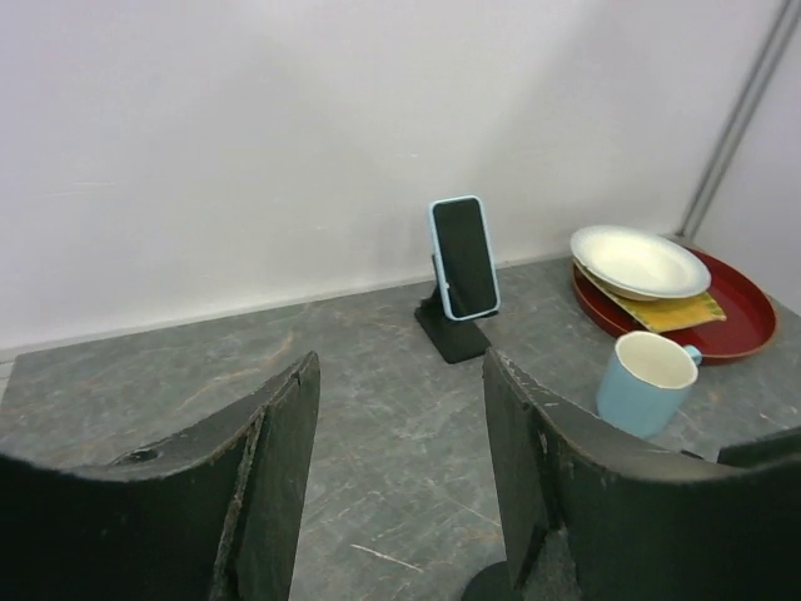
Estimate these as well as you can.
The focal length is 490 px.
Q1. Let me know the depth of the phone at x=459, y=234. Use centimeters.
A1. Approximately 61.0cm

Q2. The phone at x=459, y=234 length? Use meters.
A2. Approximately 0.152m

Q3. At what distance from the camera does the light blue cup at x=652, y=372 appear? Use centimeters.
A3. Approximately 52.7cm

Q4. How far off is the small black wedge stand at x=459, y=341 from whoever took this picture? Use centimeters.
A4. Approximately 66.9cm

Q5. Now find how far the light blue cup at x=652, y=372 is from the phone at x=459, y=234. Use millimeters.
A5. Approximately 269mm

